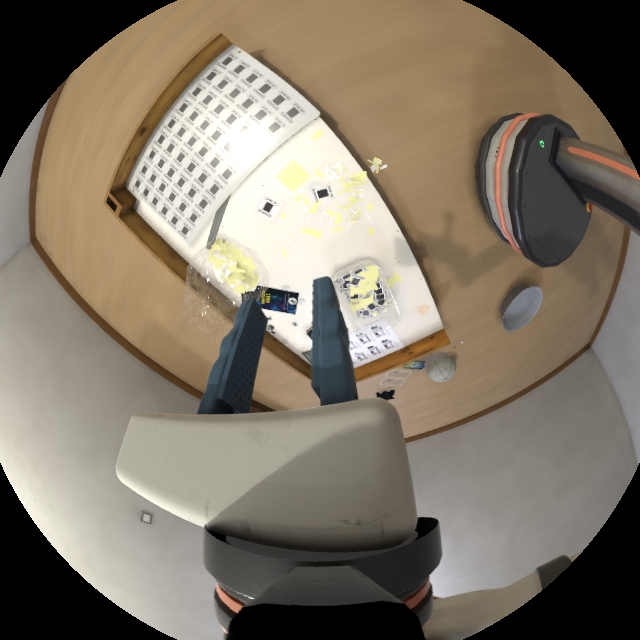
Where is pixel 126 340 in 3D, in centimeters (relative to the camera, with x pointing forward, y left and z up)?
(109.6, 143.6, -15.2)

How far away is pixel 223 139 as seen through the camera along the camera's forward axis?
35.5 cm

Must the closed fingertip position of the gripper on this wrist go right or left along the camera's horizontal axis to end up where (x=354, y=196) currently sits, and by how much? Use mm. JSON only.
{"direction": "right", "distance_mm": 90}

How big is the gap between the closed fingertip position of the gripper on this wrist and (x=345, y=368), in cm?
7.2

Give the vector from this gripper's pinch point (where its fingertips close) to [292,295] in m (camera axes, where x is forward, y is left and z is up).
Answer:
(0.556, 0.089, 0.064)

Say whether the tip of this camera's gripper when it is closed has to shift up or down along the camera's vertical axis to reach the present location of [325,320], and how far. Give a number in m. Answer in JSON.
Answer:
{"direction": "down", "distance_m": 0.017}

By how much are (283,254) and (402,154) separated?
1.554ft

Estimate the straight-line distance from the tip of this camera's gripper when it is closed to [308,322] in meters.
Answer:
0.64

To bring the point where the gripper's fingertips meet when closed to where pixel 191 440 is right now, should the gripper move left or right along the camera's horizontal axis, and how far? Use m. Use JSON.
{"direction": "left", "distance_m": 0.042}

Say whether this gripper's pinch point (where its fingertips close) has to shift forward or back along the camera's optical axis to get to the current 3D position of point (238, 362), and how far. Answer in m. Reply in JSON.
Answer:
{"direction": "back", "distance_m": 0.036}

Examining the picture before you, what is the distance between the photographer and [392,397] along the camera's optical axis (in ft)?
4.46

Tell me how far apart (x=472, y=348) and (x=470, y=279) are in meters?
0.52

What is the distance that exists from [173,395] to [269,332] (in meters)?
1.16

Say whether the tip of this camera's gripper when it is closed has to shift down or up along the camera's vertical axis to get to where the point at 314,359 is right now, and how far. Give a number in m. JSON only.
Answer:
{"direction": "down", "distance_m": 0.033}

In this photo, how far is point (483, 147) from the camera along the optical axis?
1.096 feet

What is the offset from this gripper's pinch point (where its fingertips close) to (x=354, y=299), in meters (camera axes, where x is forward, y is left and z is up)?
(0.554, -0.116, 0.050)

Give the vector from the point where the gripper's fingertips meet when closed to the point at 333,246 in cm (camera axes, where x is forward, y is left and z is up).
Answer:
(43.6, -4.0, 19.0)

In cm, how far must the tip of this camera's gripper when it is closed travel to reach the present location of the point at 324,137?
47.5

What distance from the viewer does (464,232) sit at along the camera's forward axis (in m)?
0.59

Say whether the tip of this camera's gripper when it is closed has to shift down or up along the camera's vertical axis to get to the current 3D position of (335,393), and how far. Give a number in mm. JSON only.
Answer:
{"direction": "down", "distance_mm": 42}
